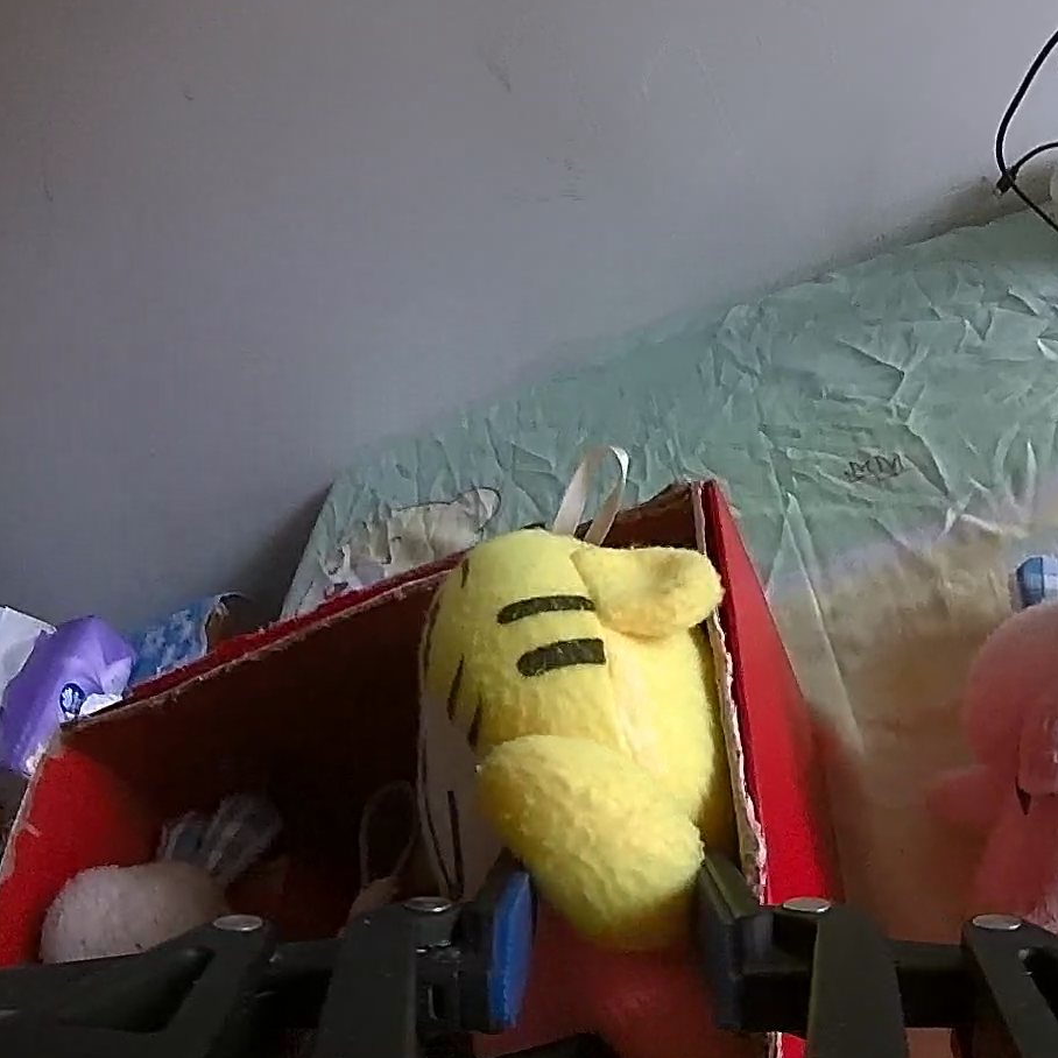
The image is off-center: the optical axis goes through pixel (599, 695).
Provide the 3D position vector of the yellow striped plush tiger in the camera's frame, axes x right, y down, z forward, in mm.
[-7, 14, 134]
